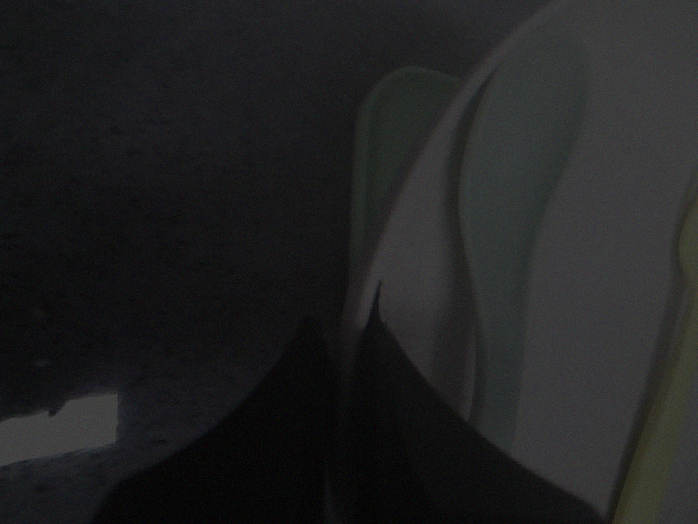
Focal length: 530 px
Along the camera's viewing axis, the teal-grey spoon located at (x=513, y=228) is 15.8 cm out.
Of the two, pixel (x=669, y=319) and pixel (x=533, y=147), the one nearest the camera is pixel (x=533, y=147).
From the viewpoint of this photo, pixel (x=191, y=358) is 20.0 cm away.
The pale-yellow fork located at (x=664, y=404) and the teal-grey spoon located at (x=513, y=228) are 10.4 cm apart.
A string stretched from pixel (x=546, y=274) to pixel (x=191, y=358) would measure 12.9 cm.
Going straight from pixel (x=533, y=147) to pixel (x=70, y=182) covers 14.8 cm.
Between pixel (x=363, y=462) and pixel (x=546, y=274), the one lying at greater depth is pixel (x=546, y=274).
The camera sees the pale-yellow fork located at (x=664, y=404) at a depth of 20.1 cm.
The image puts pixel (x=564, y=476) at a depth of 18.4 cm.
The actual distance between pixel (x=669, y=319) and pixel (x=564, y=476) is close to 7.2 cm.
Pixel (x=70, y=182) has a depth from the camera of 17.8 cm.
